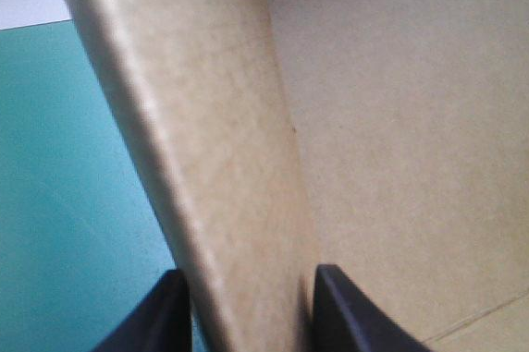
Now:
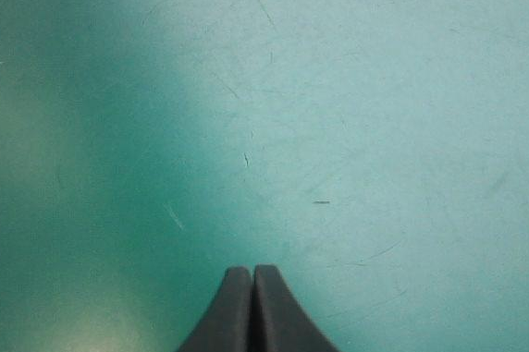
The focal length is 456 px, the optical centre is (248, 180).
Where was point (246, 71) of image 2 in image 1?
out of view
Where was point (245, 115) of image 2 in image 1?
out of view
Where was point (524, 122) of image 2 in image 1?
out of view
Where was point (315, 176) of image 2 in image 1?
out of view
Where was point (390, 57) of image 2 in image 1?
out of view
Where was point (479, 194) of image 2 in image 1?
out of view
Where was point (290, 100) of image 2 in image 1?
out of view
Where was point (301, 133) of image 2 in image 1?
out of view
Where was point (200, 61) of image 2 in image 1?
out of view
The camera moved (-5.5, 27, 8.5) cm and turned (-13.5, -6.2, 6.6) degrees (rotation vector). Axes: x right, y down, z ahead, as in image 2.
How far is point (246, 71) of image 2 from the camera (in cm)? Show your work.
Match in image 1: out of view, so can't triangulate
Estimated depth ≈ 29.4 cm
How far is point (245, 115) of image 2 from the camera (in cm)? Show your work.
Match in image 1: out of view, so can't triangulate
Estimated depth ≈ 28.6 cm
